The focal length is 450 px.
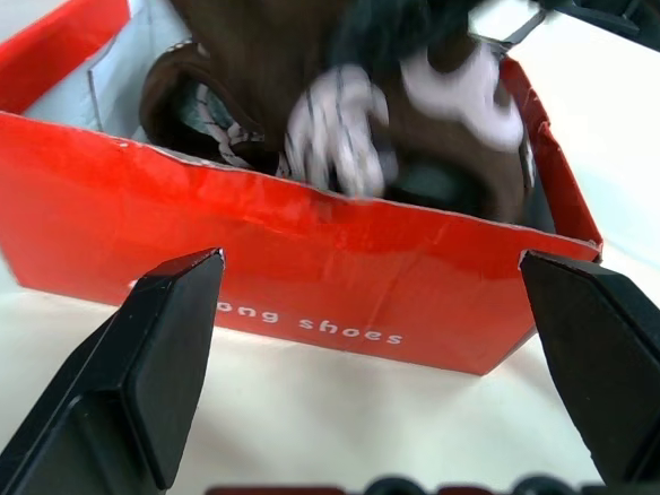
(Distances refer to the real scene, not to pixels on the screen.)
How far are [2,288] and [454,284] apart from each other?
0.157 m

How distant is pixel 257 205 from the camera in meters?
0.130

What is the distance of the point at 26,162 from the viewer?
0.409 ft

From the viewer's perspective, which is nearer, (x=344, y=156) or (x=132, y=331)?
(x=132, y=331)

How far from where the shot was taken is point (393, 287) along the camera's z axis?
0.489 feet

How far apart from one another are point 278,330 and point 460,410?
76 mm

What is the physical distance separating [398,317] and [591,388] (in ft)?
0.289

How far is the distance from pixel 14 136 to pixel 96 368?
9.1 centimetres

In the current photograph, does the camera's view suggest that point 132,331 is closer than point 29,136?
Yes

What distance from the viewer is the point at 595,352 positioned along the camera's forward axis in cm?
7.3

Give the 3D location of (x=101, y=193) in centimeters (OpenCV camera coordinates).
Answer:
(-6.8, -1.6, 13.1)

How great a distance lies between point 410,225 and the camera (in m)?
0.129

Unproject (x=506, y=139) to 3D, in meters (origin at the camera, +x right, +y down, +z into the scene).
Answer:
(0.060, -0.037, 0.150)

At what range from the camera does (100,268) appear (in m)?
0.156

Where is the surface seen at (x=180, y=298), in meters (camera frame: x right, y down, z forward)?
(-0.025, 0.009, 0.075)

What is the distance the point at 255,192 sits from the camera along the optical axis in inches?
5.01

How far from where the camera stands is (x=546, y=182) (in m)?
0.172

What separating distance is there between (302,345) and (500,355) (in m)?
0.076

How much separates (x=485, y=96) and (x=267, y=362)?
0.121m

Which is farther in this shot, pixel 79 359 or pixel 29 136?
pixel 29 136

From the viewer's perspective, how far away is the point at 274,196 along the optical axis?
12.7 centimetres

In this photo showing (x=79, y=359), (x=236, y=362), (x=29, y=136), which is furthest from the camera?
(x=236, y=362)

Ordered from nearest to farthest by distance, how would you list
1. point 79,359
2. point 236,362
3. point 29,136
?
point 79,359
point 29,136
point 236,362
